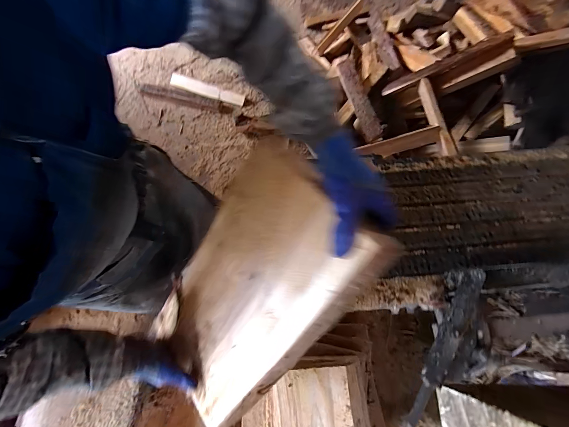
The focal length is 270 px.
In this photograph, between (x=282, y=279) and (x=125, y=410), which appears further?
(x=125, y=410)

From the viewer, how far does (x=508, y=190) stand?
0.59 m

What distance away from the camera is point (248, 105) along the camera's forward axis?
5.662ft

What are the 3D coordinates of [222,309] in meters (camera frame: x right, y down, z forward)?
(-0.109, 0.169, 0.479)

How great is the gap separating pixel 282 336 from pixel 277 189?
21.4cm

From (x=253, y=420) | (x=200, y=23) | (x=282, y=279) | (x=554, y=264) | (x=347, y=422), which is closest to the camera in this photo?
(x=200, y=23)

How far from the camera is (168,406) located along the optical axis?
2.259 feet

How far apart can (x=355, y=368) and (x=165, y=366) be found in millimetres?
448

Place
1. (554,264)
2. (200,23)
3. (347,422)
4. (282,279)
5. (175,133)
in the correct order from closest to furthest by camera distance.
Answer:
(200,23)
(282,279)
(554,264)
(347,422)
(175,133)

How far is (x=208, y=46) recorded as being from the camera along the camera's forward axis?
0.31 metres

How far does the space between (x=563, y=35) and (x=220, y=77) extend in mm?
1740

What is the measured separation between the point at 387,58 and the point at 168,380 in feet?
5.70

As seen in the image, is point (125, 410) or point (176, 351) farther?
point (125, 410)

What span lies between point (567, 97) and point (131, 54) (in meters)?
2.52

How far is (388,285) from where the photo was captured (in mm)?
519

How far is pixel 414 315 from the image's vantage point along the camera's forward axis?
1274mm

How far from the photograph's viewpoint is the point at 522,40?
1.14m

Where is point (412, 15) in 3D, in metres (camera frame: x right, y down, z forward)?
(0.780, -1.206, 1.647)

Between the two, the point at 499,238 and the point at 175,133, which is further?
the point at 175,133

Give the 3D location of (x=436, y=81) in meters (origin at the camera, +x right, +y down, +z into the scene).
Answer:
(0.732, -0.633, 1.301)

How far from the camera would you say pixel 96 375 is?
41.9 centimetres

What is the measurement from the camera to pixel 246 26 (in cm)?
30.6

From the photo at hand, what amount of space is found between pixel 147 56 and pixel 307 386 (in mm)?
2047
